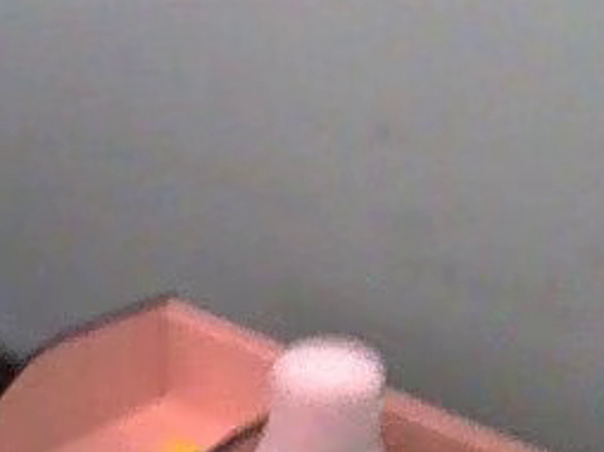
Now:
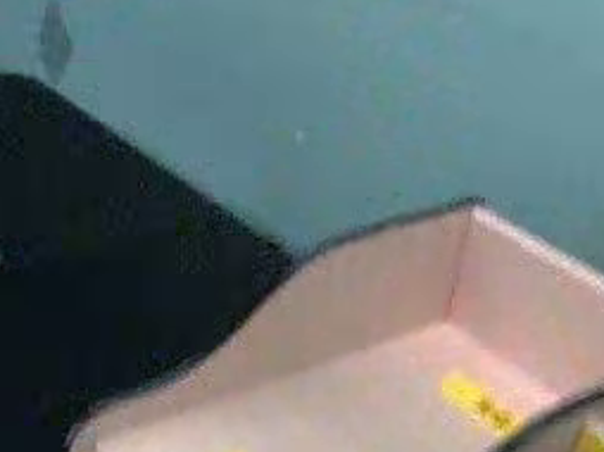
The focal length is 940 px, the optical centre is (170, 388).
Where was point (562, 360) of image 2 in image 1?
[251, 410]
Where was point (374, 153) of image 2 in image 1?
[101, 274]
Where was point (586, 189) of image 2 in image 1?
[261, 279]
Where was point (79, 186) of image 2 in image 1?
out of view
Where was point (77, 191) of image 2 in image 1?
out of view
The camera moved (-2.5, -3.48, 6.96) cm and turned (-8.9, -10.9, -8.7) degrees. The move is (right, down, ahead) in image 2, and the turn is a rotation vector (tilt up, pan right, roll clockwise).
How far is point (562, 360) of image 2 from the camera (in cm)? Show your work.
Same point in image 1: (251, 410)
Lens distortion: small
Corrected for the turn = (251, 410) rotated by (8.9, 10.9, 8.7) degrees = (444, 288)
Parallax in x = 444 - 562 = -118 px
Pixels from centre = 444 - 170 = 274 px
Depth = (focal length * move right - pixels from centre * move ahead) / parallax = (940 * (-2.5) - 274 * 6.96) / (-118) = (-2350 - 1907.04) / (-118) = -4257.04 / (-118) = 36.1 cm
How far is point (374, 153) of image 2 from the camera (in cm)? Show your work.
Same point in image 1: (101, 274)
Lens distortion: small
Corrected for the turn = (101, 274) rotated by (8.9, 10.9, 8.7) degrees = (311, 125)
Parallax in x = 311 - 374 = -63 px
Pixels from centre = 311 - 170 = 141 px
Depth = (focal length * move right - pixels from centre * move ahead) / parallax = (940 * (-2.5) - 141 * 6.96) / (-63) = (-2350 - 981.36) / (-63) = -3331.36 / (-63) = 52.9 cm
